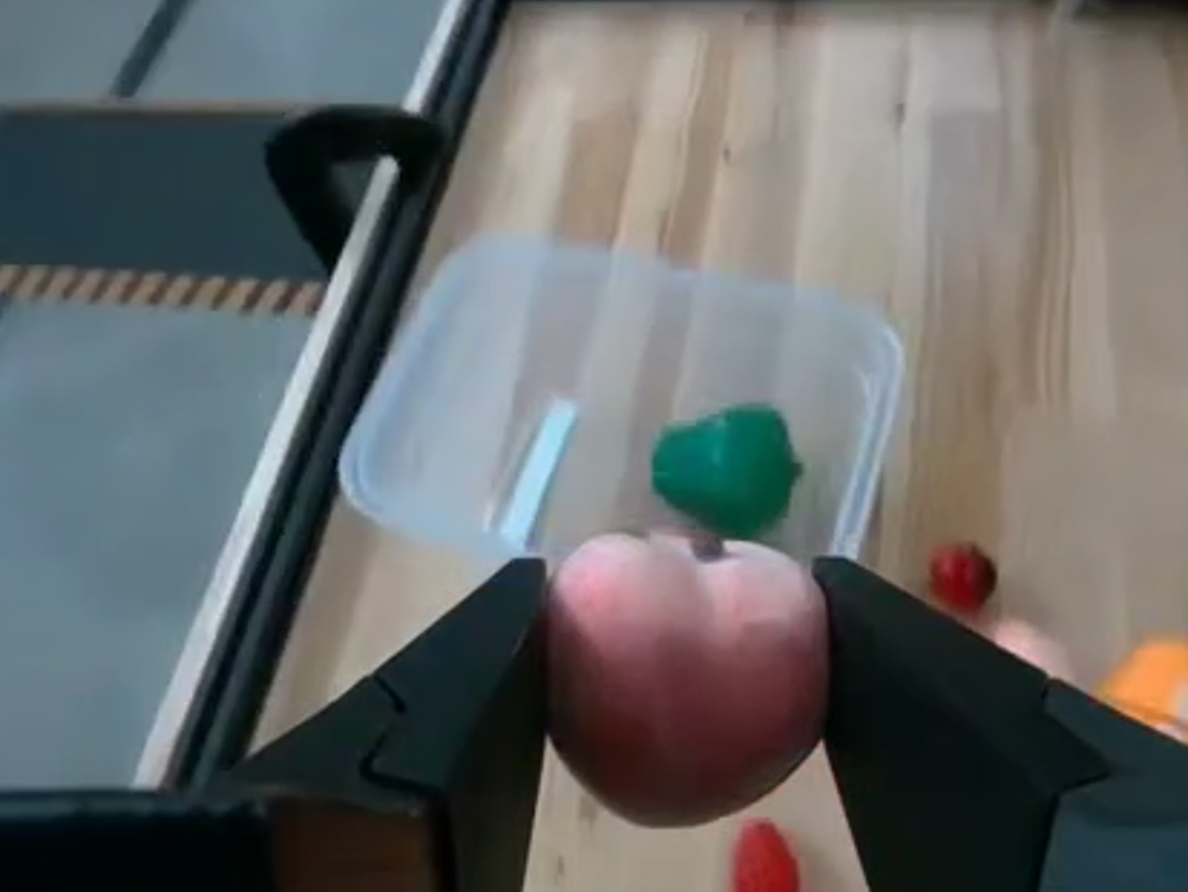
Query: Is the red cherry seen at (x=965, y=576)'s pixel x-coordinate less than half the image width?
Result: no
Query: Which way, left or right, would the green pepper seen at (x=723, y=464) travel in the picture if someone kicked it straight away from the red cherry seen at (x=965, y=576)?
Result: left
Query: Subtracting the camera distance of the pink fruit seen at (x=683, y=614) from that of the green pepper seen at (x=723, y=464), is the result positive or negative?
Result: positive
